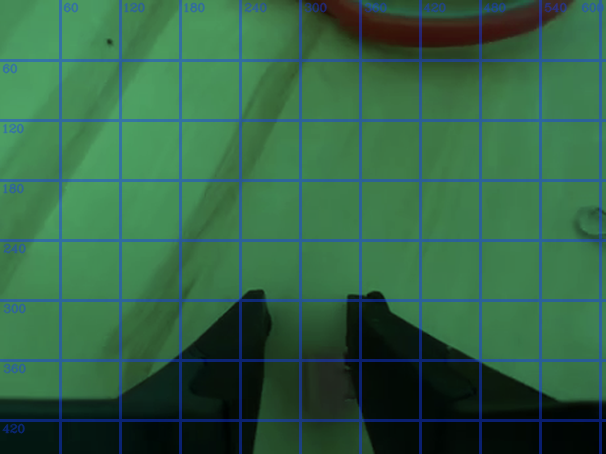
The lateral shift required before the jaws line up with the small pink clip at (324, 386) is 0.2 centimetres right.
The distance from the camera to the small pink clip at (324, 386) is 8.2 centimetres.
